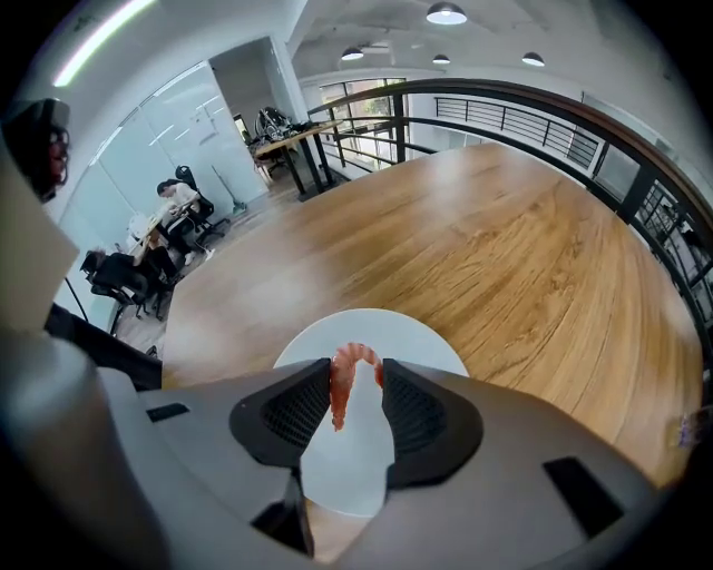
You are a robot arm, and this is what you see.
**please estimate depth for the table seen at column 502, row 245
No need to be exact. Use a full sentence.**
The distance between the lens and the table seen at column 502, row 245 is 15 cm.

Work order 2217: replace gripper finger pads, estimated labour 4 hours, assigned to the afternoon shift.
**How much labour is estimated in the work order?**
4 hours

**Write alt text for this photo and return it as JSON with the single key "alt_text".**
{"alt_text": "Wide-angle view of a gripper holding a shrimp-like orange object over a white plate on a wooden table, with people seated in an office behind."}

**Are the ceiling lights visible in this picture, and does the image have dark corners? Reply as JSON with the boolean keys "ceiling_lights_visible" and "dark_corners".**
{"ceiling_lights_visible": true, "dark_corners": true}

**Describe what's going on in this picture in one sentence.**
A gripper with black fingers holds a curved, orange, shrimp-like object above a white plate on a wooden table in an office where people sit at a desk in the background.

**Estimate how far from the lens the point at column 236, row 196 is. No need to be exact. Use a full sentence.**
The z-distance from the camera to the point at column 236, row 196 is 214 cm.

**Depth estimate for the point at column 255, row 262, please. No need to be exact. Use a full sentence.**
The depth at the point at column 255, row 262 is 22 cm.

